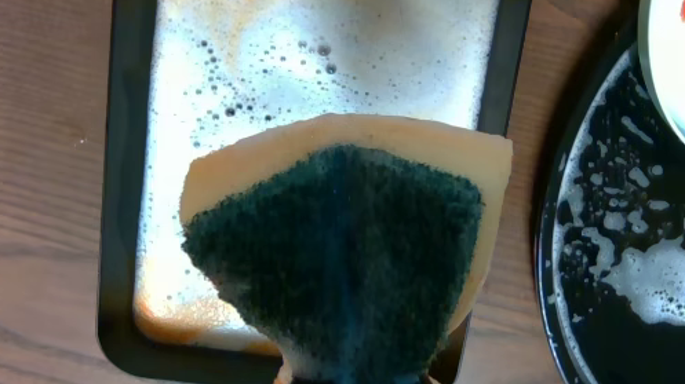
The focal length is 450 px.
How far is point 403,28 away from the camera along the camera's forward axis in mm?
237

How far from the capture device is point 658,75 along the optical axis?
0.22m

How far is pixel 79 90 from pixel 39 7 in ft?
0.15

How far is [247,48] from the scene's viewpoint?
240mm

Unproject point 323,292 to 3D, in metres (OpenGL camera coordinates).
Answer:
(-0.003, -0.017, -0.075)

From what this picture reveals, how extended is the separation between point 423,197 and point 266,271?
1.15 inches

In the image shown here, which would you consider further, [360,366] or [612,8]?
[612,8]

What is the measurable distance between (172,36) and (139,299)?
0.489 feet

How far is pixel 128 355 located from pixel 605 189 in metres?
0.29

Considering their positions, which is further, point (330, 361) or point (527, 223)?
point (527, 223)

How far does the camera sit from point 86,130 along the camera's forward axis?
25.3 cm

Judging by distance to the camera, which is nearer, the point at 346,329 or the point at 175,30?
the point at 346,329

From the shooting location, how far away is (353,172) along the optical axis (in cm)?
7.5

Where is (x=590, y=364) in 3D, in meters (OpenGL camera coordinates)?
(0.150, -0.104, -0.261)

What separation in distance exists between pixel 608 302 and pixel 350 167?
252mm

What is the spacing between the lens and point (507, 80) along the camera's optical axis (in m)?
0.24

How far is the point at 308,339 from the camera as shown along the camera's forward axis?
75mm

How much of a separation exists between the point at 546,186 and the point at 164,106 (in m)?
0.21

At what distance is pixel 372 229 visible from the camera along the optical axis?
0.244 feet

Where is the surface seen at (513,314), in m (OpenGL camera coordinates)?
(0.104, -0.075, -0.266)

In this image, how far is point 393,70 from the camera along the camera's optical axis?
24.0cm
